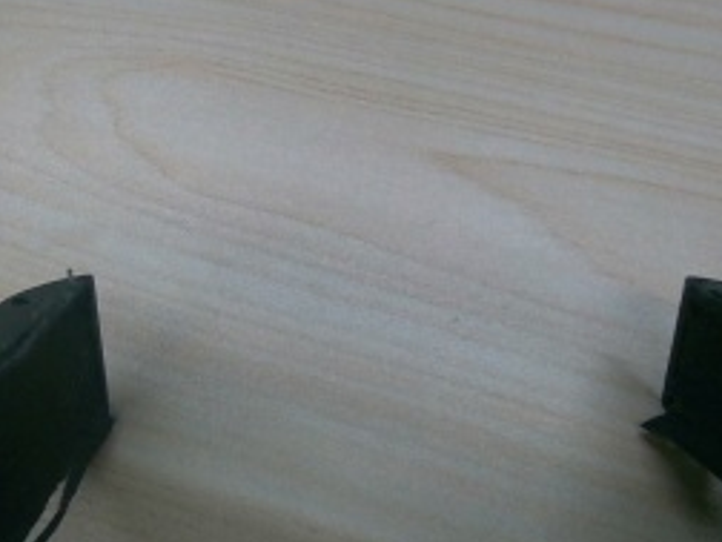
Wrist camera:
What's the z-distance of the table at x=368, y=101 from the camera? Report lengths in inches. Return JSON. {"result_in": 5.0}
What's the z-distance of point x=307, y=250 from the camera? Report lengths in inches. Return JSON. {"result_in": 4.4}
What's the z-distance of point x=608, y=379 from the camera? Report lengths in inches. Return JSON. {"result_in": 4.0}
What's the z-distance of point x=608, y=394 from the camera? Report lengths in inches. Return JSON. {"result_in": 4.0}
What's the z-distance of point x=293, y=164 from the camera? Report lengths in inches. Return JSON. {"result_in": 4.7}
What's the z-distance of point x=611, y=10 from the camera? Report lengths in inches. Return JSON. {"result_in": 5.6}
